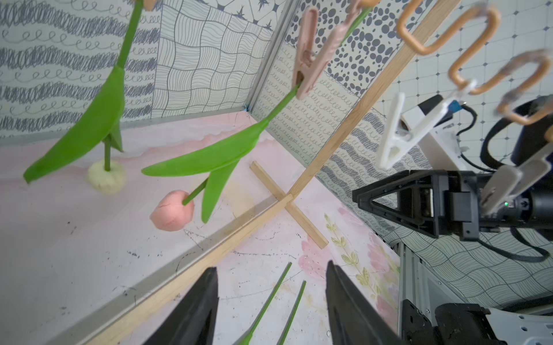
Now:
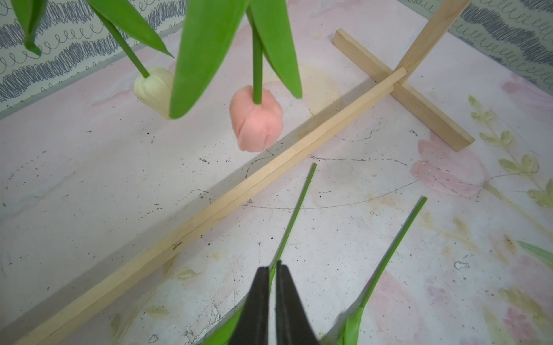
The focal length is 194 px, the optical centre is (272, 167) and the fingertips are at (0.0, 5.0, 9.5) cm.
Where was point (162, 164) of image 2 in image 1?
[81, 258]
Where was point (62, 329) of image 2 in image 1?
out of view
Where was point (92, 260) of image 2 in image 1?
out of view
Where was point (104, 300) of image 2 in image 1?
out of view
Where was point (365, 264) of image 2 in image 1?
[271, 344]
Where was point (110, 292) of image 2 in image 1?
out of view
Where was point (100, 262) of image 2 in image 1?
out of view
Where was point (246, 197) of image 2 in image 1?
[178, 291]
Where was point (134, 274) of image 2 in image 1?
out of view
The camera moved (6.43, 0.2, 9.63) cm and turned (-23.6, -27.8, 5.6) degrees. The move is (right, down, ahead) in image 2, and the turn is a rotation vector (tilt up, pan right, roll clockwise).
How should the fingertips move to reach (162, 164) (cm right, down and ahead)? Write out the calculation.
In image 1: (81, 258)
Lens distortion: small
Corrected for the turn = (81, 258) rotated by (23.6, 27.8, -5.6) degrees = (225, 169)
Parallax in x = 225 − 162 = 63 px
Pixels from centre = 225 − 272 = -47 px
Depth = (focal length × move right − pixels from centre × move ahead) ÷ parallax = (194 × 6.43 − (-47) × 9.63) ÷ 63 = (1247.42 − (-452.61)) ÷ 63 = 1700.03 ÷ 63 = 27.0 cm
Right of the camera = (x − centre x) × depth ÷ focal length = (162 − 272) × 27.0 ÷ 194 = -15.3 cm
Down from the camera = (y − centre y) × depth ÷ focal length = (164 − 167) × 27.0 ÷ 194 = -0.4 cm
From the fingertips = (right, down, depth) − fingertips = (-15.3, -0.4, 27.0) − (0.0, 5.0, 9.5) = (-15.3, -5.4, 17.5) cm
Between the fingers? no
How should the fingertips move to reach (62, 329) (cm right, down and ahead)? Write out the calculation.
In image 1: out of view, so can't triangulate
Estimated depth ≈ 18.3 cm
Right of the camera ≈ -19.8 cm
Down from the camera ≈ 14.4 cm
From the fingertips = (right, down, depth) − fingertips = (-19.8, 14.4, 18.3) − (0.0, 5.0, 9.5) = (-19.8, 9.4, 8.8) cm
Between the fingers? no
